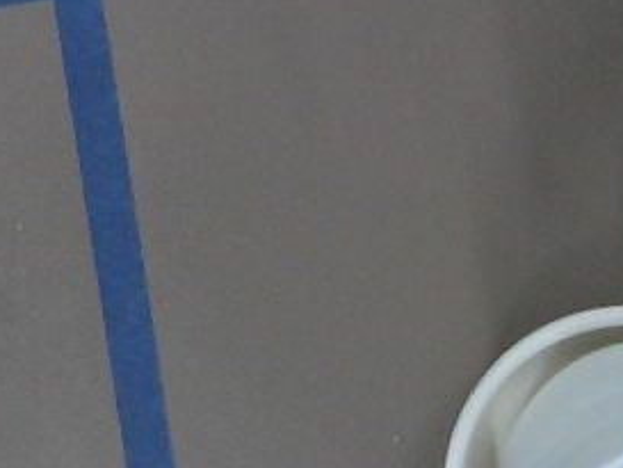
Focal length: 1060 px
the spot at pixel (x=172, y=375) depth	0.22 m
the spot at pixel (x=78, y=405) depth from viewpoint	0.22 m
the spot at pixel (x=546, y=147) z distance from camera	0.20 m
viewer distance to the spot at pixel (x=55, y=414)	0.22 m
